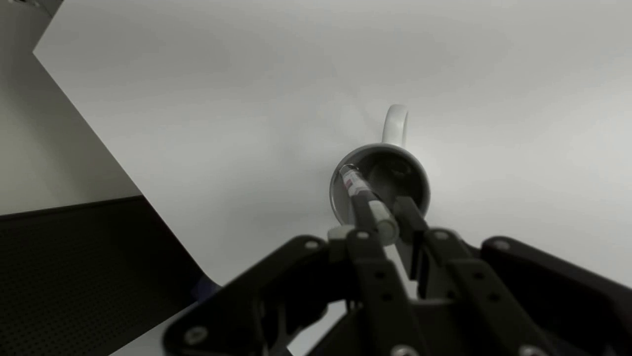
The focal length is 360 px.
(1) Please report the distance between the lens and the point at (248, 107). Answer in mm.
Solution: 475 millimeters
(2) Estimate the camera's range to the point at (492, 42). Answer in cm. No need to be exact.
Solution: 38 centimeters
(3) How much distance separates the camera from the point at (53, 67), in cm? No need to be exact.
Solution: 58 centimeters
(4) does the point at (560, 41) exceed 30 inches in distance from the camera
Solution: no
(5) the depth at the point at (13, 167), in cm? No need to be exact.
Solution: 81 centimeters
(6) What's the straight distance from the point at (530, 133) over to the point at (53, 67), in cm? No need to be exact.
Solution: 69 centimeters
